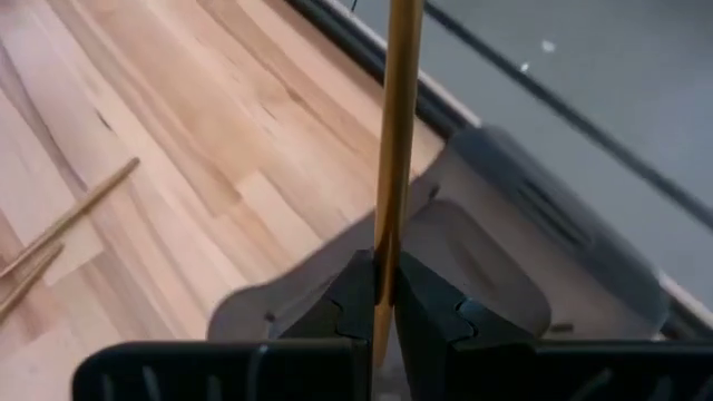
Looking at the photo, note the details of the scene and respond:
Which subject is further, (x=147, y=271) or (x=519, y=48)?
(x=519, y=48)

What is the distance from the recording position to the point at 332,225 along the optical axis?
0.881ft

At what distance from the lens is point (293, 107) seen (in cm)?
31.1

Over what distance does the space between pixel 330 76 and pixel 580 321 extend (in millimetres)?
272

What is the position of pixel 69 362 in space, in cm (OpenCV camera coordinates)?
(-17.8, 10.0, 22.4)

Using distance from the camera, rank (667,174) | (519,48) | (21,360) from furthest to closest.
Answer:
(519,48) → (667,174) → (21,360)

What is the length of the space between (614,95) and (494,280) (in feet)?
3.142

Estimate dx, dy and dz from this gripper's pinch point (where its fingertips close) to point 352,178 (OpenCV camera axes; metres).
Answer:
(-0.012, -0.037, 0.176)

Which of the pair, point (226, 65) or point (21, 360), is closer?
point (21, 360)

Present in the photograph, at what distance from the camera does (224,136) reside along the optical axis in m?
0.296

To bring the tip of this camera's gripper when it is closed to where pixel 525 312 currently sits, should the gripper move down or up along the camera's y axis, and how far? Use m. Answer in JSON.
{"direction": "down", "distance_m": 0.057}

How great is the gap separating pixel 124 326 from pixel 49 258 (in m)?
0.076

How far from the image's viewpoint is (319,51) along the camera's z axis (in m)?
0.338

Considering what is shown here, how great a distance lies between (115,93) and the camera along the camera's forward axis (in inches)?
12.16

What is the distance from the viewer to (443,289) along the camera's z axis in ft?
0.258

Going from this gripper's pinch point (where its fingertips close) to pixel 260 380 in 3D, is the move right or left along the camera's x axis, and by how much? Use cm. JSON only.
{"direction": "left", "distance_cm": 2.0}

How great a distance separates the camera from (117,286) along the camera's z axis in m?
0.244

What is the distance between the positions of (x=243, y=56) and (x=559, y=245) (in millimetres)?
300

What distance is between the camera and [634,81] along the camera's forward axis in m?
0.929

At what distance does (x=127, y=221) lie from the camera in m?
0.263

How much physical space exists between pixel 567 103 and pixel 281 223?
3.201ft

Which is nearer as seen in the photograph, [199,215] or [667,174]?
[199,215]

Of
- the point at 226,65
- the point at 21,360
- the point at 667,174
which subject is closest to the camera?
the point at 21,360

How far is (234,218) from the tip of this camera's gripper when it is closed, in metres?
0.187

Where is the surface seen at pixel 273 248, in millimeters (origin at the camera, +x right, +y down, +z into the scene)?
(-58, 33, 259)

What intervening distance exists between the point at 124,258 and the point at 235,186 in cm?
9.1

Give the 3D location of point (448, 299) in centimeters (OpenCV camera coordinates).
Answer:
(1.9, 2.0, 7.4)
